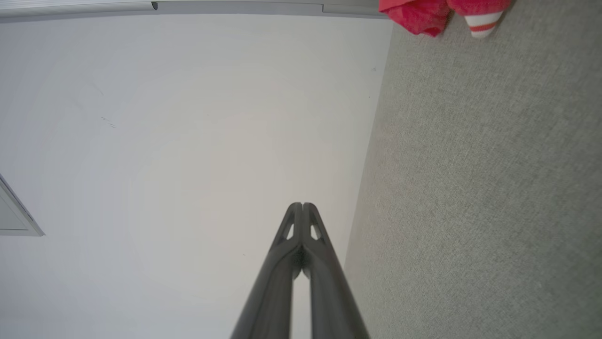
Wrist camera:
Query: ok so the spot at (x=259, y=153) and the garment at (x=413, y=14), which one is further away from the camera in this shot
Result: spot at (x=259, y=153)
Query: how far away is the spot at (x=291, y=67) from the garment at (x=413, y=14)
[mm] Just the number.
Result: 344
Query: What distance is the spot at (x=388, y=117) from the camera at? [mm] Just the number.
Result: 310
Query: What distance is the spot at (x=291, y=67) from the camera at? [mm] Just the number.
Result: 492
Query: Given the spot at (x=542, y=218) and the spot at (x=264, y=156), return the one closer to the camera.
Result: spot at (x=542, y=218)
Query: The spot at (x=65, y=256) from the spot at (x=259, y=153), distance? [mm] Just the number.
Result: 639
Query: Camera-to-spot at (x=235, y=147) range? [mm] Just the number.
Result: 548
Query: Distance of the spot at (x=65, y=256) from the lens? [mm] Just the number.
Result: 623
